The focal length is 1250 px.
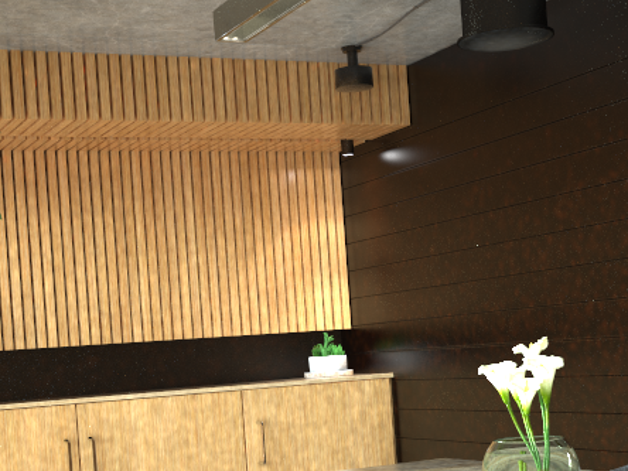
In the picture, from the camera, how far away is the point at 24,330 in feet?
29.4

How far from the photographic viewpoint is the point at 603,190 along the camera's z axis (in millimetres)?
7289

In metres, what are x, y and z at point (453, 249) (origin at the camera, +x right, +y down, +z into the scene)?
(0.96, 0.10, 8.72)

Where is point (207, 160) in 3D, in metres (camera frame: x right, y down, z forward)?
(-0.82, -0.57, 9.69)

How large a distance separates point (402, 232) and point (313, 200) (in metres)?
1.01

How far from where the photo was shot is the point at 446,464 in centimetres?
558

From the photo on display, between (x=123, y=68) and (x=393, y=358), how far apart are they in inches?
117

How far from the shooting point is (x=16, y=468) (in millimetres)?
8180

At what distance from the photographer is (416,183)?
9143 mm

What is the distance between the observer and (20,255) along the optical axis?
29.5ft

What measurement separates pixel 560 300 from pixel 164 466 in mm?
2978

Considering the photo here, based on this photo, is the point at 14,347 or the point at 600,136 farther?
the point at 14,347

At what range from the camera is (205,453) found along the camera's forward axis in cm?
877

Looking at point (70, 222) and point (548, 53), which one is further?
point (70, 222)

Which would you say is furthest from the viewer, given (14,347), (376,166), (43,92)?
(376,166)

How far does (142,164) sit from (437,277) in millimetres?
2385

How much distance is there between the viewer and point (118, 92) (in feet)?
27.0

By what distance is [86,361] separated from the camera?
9300 millimetres

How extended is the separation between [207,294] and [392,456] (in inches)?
73.7

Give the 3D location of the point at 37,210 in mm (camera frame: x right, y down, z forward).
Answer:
(-2038, -184, 9269)

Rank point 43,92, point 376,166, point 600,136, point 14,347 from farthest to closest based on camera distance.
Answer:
point 376,166
point 14,347
point 43,92
point 600,136

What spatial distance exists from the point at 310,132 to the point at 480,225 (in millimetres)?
1529

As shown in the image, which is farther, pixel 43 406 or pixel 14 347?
pixel 14 347
